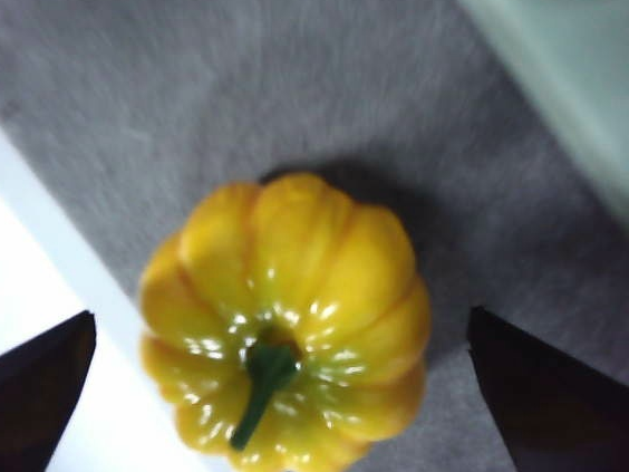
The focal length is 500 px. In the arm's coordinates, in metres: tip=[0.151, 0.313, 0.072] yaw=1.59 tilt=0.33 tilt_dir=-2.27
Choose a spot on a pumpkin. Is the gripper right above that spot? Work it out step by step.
Pumpkin: at (290, 324)
Where the gripper would land: (285, 325)
Error right in the picture ~ 0.003 m
Error up in the picture ~ 0.003 m
Picture right, in the arm's axes = (cos(yaw), sin(yaw)) = (cos(1.59), sin(1.59)) = (-0.019, 1.000)
Picture up, in the arm's axes = (-sin(yaw), cos(yaw)) = (-1.000, -0.019)
Move = error right * picture right + error up * picture up = 0.003 * (-0.019, 1.000) + 0.003 * (-1.000, -0.019) = (-0.003, 0.003) m
New position = tip + move = (0.151, 0.313) + (-0.003, 0.003) = (0.148, 0.316) m
Length of the move = sqrt((-0.003)**2 + 0.003**2) = 0.004 m
Lined up (within 0.02 m)? 0.004 < 0.02, so yes
